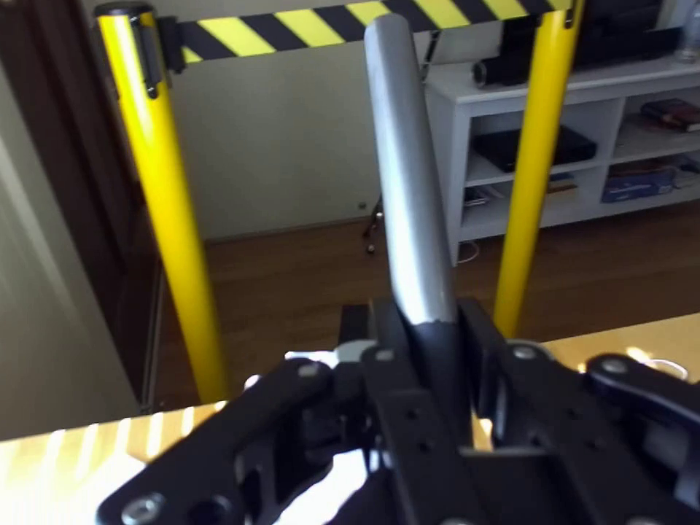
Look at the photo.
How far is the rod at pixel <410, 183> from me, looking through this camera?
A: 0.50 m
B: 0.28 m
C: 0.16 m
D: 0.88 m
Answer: C
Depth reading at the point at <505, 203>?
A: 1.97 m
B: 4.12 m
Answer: A
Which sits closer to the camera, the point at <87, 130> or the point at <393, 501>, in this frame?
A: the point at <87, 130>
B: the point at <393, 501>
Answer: B
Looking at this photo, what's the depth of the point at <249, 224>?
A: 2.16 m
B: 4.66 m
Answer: A
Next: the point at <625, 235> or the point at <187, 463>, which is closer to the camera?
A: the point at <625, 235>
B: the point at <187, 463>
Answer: B
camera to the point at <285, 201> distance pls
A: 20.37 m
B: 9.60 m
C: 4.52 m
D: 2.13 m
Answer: D
